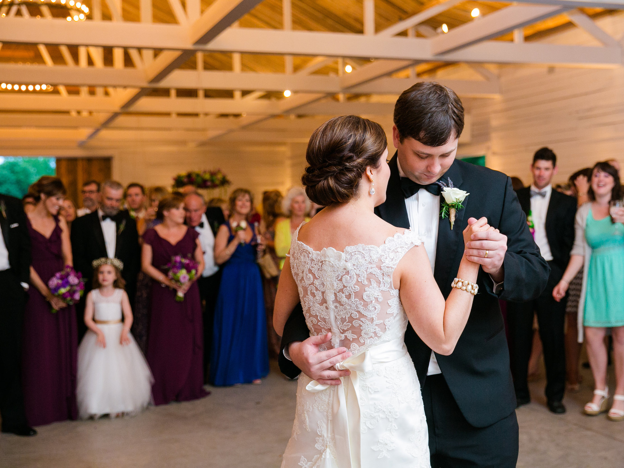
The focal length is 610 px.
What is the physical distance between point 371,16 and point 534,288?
545 centimetres

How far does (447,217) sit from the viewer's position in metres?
1.77

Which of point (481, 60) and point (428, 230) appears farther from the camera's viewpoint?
point (481, 60)

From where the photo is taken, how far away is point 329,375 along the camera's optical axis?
5.50 ft

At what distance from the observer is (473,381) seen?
5.79 feet

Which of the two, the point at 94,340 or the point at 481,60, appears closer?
the point at 94,340

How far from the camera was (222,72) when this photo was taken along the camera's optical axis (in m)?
8.03

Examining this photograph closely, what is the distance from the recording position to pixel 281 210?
638 centimetres

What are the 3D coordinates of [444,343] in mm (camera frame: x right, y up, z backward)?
(340, -281, -1544)

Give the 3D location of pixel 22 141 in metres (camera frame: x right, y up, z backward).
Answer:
(-6.76, 2.17, -14.35)

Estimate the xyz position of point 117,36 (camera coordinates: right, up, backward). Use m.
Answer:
(-1.74, 1.76, -5.46)

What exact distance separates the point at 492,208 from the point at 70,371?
13.1 ft

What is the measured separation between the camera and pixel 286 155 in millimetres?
17615

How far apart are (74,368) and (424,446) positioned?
12.5 ft

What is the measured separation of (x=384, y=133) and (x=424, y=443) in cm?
88

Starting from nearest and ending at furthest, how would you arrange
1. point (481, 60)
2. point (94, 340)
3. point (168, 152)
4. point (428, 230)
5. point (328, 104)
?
point (428, 230) → point (94, 340) → point (481, 60) → point (328, 104) → point (168, 152)

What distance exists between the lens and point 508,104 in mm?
9463

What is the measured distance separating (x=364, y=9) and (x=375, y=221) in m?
5.39

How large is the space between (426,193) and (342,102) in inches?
362

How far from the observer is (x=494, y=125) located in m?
9.78

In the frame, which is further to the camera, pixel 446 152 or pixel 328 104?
pixel 328 104

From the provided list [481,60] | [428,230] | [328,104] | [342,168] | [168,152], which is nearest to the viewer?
[342,168]

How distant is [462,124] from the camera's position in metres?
1.68
